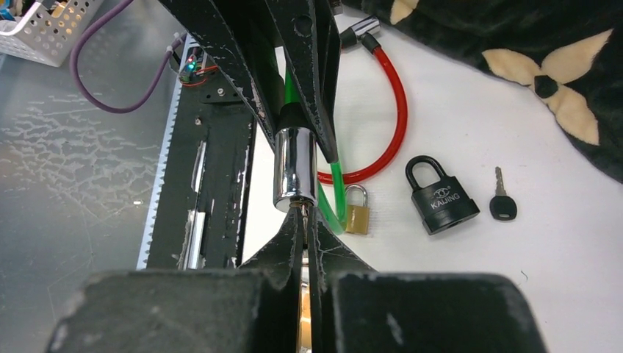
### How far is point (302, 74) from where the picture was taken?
5.9 in from the camera.

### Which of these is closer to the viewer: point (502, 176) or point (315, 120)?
I'd say point (315, 120).

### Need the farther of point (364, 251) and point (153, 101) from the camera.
Probably point (153, 101).

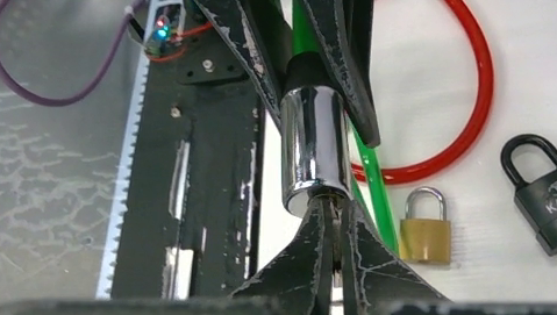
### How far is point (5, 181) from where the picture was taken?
19.8 in from the camera.

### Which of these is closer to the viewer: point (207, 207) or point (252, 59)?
I'd say point (252, 59).

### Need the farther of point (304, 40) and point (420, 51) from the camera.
Probably point (420, 51).

